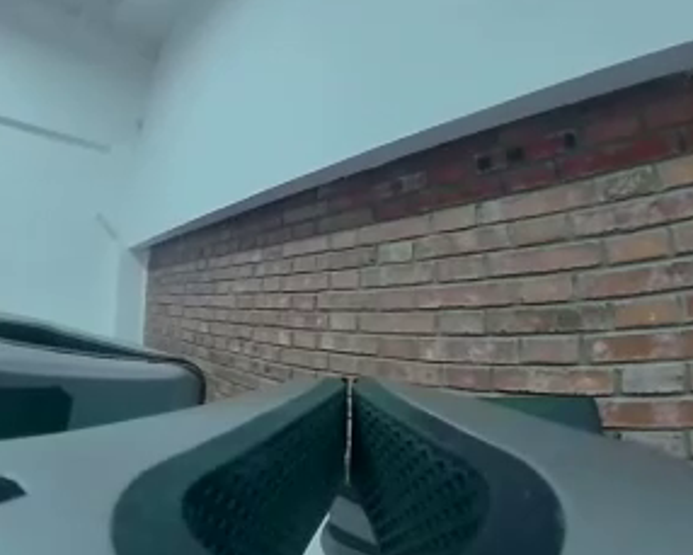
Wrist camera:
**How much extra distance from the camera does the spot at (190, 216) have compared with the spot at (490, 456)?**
1.49 meters more distance.

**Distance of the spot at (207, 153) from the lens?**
Its depth is about 1.51 meters.

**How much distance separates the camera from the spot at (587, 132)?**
The depth is 0.62 meters.

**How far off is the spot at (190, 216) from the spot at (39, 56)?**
Estimated: 1.91 meters.

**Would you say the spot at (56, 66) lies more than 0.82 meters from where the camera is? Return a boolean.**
True

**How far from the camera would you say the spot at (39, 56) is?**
1.83 meters or so.

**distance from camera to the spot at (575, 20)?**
It's about 0.50 meters away.

